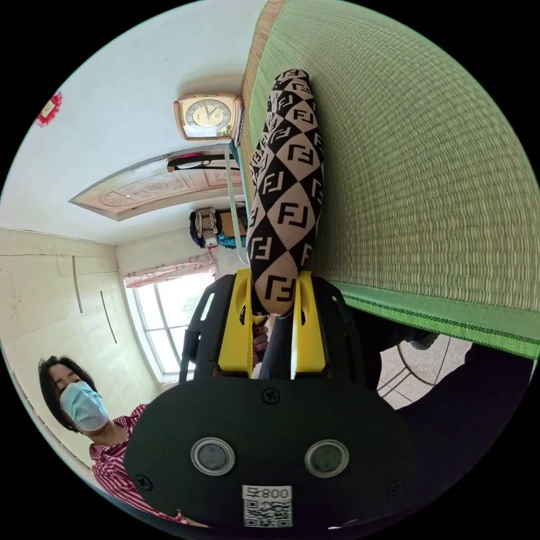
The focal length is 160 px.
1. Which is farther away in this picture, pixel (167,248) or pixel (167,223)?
Pixel (167,248).
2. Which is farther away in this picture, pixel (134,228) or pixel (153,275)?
Pixel (153,275).
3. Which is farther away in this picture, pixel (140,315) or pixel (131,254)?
Pixel (140,315).
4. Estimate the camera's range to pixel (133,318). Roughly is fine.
Around 268 centimetres.
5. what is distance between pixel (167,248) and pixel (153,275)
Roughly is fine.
Around 64 centimetres.
